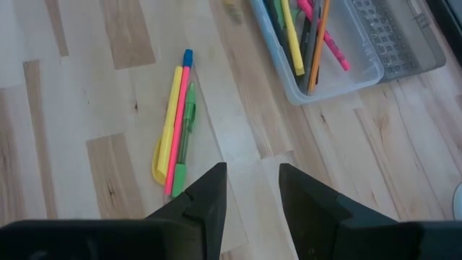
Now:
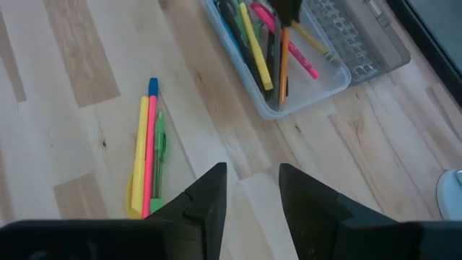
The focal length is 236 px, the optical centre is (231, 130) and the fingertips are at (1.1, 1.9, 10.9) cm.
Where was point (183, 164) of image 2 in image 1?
[208, 136]
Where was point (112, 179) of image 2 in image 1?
[141, 141]
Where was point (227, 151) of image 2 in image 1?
[252, 129]
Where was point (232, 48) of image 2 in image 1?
[269, 28]
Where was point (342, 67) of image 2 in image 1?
[376, 62]
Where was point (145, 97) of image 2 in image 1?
[179, 66]
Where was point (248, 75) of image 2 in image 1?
[281, 58]
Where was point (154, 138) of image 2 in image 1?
[185, 107]
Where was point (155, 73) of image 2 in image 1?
[191, 45]
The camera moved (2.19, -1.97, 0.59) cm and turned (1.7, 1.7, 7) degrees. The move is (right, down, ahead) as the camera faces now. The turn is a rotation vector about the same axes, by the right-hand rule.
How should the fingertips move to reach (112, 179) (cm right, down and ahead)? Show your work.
In image 1: (141, 141)
Lens distortion: small
Without the rotation = (141, 141) rotated by (-1.7, -1.7, -7) degrees = (135, 160)
Disparity in x = 135 - 112 = 23 px
Pixels from centre = 135 - 231 = -96 px
Depth = (focal length * move right - pixels from centre * move ahead) / disparity = (236 * 2.19 - (-96) * 0.59) / 23 = (516.84 - (-56.64)) / 23 = 573.48 / 23 = 24.9 cm
Right of the camera = (x - centre x) * depth / focal length = (112 - 231) * 24.9 / 236 = -12.6 cm
Down from the camera = (y - centre y) * depth / focal length = (179 - 130) * 24.9 / 236 = 5.2 cm
Offset = (right, down, depth) - fingertips = (-12.6, 5.2, 24.9) - (1.1, 1.9, 10.9) = (-13.7, 3.3, 14.0) cm
If I closed now, would that point be between the fingertips? no
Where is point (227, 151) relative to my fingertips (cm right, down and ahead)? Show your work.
In image 1: (252, 129)
Lens distortion: small
Without the rotation = (252, 129) rotated by (-1.7, -1.7, -7) degrees = (245, 134)
Disparity in x = 245 - 227 = 18 px
Pixels from centre = 245 - 231 = 14 px
Depth = (focal length * move right - pixels from centre * move ahead) / disparity = (236 * 2.19 - 14 * 0.59) / 18 = (516.84 - 8.26) / 18 = 508.58 / 18 = 28.3 cm
Right of the camera = (x - centre x) * depth / focal length = (227 - 231) * 28.3 / 236 = -0.5 cm
Down from the camera = (y - centre y) * depth / focal length = (151 - 130) * 28.3 / 236 = 2.5 cm
Offset = (right, down, depth) - fingertips = (-0.5, 2.5, 28.3) - (1.1, 1.9, 10.9) = (-1.6, 0.6, 17.4) cm
If I closed now, would that point be between the fingertips? no
